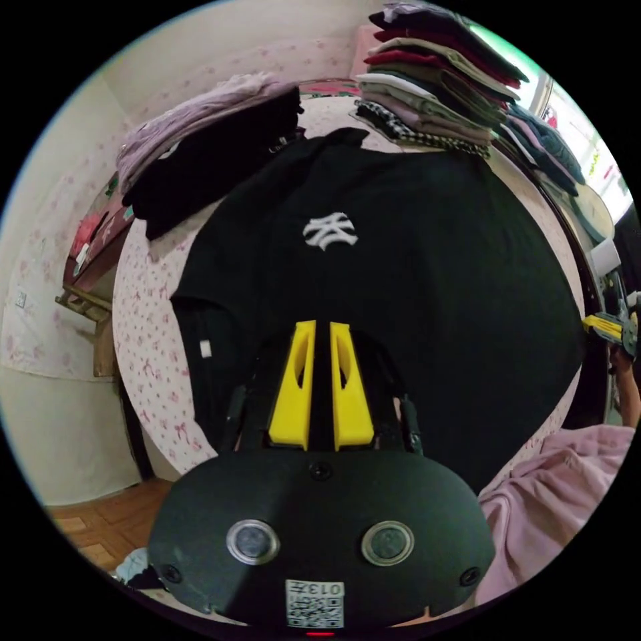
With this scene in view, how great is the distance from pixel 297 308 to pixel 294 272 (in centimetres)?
4.7

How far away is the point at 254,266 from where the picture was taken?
23.0 centimetres

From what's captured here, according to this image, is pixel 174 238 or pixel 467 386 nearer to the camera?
pixel 467 386

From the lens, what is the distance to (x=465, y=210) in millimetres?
226

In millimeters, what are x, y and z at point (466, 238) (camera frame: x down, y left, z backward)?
(-131, -215, -218)

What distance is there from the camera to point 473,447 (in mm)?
155

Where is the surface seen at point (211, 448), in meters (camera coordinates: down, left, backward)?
(0.156, 0.143, -0.182)

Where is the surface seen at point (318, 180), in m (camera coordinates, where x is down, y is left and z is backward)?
(-0.224, 0.009, -0.242)

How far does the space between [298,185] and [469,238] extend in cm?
27.7

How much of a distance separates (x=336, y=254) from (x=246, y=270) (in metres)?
0.120

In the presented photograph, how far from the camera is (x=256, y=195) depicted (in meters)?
0.229

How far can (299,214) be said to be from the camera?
24.0cm

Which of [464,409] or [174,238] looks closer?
[464,409]

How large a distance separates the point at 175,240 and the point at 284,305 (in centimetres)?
27.1

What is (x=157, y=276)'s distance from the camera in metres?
0.248

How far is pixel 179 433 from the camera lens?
0.187 metres

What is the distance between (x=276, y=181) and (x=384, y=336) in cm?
26.7

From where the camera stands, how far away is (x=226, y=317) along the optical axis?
21.7cm

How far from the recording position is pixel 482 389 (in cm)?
17.4

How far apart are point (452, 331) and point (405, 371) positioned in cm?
7.7
